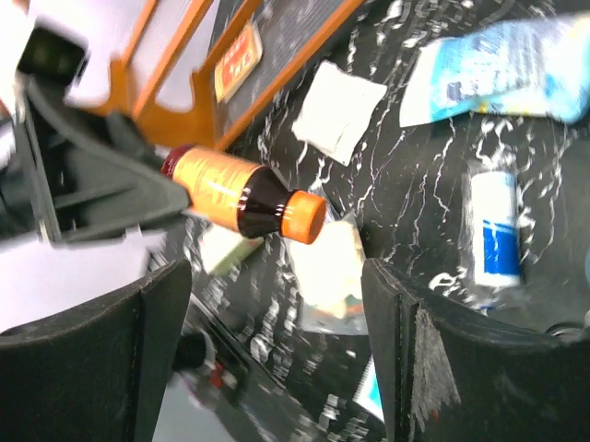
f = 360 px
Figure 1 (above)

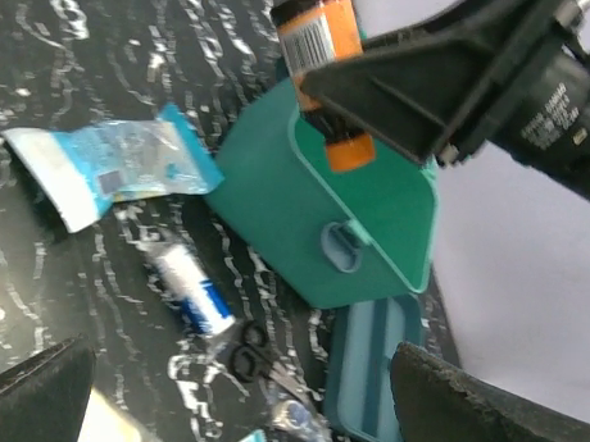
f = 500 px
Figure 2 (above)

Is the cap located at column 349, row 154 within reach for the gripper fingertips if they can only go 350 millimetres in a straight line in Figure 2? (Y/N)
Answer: Y.
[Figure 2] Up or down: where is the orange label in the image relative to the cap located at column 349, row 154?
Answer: Up.
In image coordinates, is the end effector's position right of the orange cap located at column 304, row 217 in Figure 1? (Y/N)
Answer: N.
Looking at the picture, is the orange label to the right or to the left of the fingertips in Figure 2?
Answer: Right.
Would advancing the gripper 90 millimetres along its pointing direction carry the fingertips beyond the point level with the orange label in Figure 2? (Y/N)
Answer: N.
